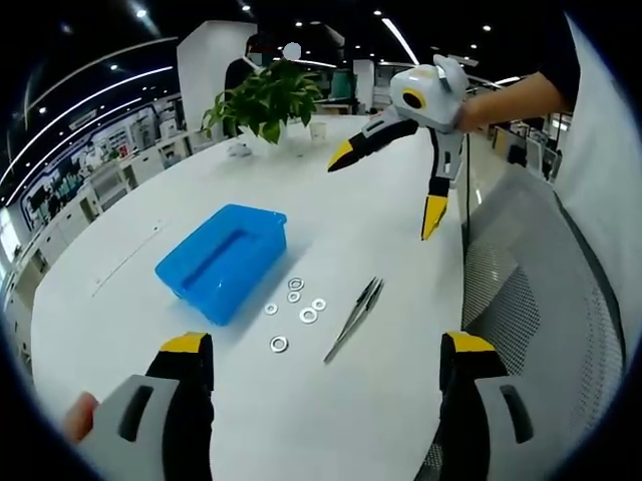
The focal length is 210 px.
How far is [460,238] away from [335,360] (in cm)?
28.4

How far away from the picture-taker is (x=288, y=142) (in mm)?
813

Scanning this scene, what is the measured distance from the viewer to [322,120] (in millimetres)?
1283

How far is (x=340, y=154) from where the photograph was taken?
0.267 m

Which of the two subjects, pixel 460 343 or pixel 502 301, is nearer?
pixel 460 343

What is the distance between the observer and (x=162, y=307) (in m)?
0.226

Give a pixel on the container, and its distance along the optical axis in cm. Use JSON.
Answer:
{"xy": [223, 259], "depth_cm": 29.6}

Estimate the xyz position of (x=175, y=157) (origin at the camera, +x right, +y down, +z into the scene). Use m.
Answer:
(-2.517, -1.408, 2.699)

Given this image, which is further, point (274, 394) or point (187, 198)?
point (187, 198)

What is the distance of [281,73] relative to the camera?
0.511 meters

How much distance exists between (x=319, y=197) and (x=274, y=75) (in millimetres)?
477

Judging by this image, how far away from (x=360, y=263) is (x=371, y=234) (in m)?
0.066

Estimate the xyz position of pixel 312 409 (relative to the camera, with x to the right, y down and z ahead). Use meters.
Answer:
(-0.011, 0.151, 0.146)

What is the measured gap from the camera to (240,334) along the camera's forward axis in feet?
0.678

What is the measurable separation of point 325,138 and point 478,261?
767mm

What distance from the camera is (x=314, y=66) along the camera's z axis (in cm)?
374.3

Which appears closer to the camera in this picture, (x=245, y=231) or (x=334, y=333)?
(x=334, y=333)

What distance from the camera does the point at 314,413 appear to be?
0.143 meters
